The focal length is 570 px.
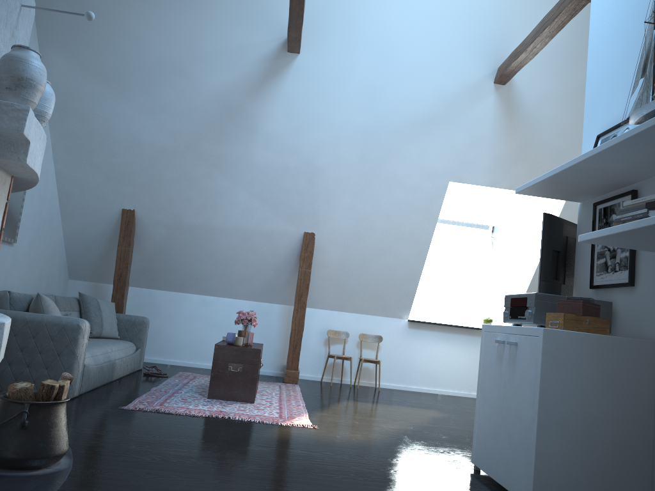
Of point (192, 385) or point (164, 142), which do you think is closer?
point (192, 385)

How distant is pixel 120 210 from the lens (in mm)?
6887

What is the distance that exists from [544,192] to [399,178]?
298cm

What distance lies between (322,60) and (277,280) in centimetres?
292

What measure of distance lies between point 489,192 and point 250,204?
9.57 ft

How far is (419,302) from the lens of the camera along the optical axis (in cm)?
2405

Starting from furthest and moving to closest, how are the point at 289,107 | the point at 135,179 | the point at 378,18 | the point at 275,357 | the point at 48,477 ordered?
the point at 275,357 → the point at 135,179 → the point at 289,107 → the point at 378,18 → the point at 48,477

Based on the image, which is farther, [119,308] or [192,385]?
[119,308]

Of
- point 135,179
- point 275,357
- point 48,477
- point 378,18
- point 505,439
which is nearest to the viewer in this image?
point 48,477

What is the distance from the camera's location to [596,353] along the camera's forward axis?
9.54ft

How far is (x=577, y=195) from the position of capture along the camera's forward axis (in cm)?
372

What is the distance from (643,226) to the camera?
2.43 meters

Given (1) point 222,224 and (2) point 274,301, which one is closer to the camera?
(1) point 222,224

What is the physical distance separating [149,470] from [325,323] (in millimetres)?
5000

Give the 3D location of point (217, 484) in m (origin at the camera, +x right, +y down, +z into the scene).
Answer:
(-0.52, 1.14, 2.71)

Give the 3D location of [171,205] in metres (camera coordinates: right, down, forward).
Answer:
(-1.88, -0.48, 6.85)

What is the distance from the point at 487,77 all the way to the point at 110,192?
14.7ft

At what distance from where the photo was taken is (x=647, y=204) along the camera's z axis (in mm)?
2589

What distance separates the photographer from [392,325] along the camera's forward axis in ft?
25.6

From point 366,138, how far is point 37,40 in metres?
3.55

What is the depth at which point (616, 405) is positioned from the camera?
288cm

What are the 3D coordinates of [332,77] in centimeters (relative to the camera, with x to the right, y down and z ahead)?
(5, -177, 597)

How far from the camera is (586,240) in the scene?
2.89 metres
